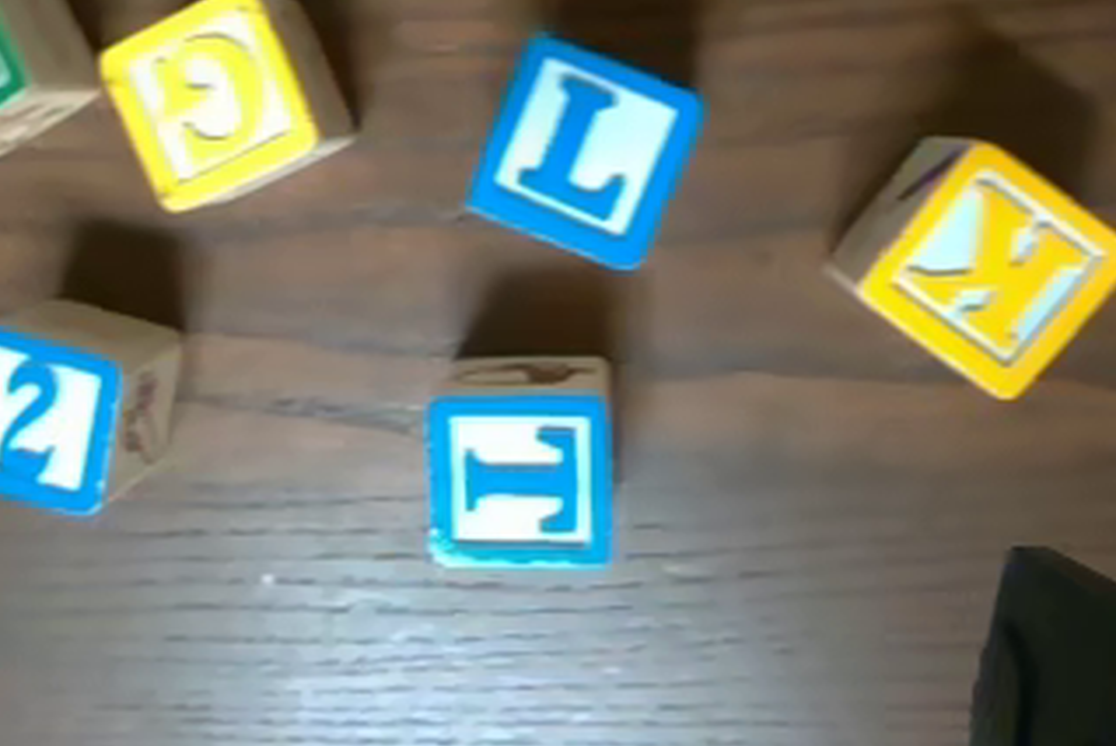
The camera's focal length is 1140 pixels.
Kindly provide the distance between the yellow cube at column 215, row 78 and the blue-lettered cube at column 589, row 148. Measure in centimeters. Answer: approx. 6 cm
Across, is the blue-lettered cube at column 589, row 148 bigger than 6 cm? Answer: no
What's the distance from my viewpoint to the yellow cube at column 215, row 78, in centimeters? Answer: approx. 19 cm
